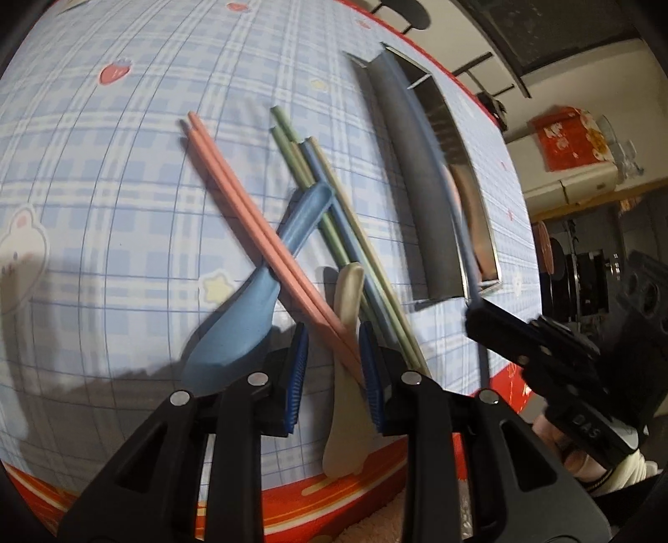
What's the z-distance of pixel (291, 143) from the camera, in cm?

15.6 centimetres

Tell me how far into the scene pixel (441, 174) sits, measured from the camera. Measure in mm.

185 millimetres

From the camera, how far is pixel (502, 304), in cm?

32.2 centimetres

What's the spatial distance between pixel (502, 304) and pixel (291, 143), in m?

0.354 metres

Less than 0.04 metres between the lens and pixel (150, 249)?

nope

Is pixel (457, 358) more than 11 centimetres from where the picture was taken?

yep

